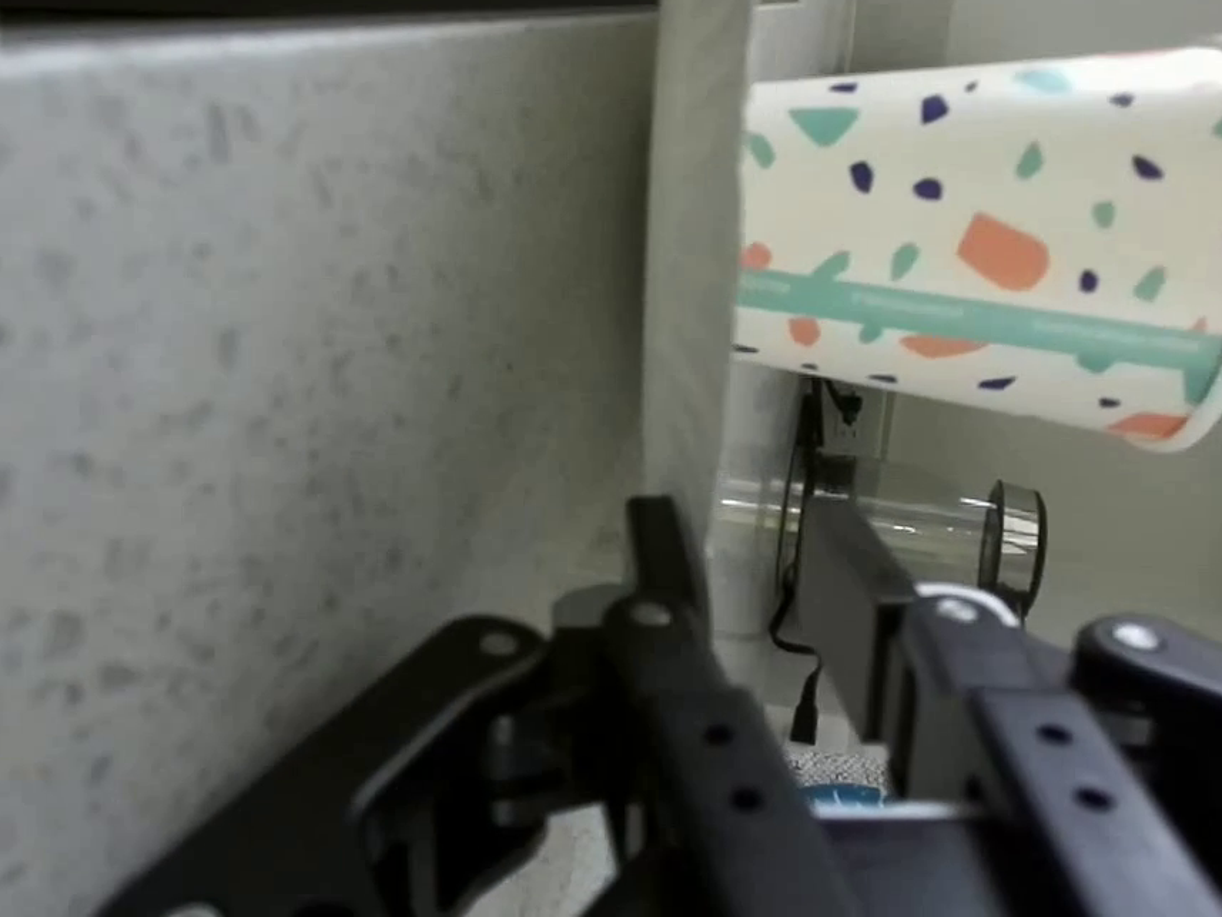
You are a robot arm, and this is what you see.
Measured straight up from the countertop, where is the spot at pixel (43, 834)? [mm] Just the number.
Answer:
0
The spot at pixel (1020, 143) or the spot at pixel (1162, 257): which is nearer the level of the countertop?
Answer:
spot at pixel (1020, 143)
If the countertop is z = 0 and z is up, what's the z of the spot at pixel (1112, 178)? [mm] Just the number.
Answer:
89
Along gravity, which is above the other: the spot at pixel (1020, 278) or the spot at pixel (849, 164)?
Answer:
spot at pixel (1020, 278)
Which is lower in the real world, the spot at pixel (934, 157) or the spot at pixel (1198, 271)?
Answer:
spot at pixel (934, 157)
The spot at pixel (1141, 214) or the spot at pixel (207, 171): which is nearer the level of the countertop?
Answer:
spot at pixel (207, 171)
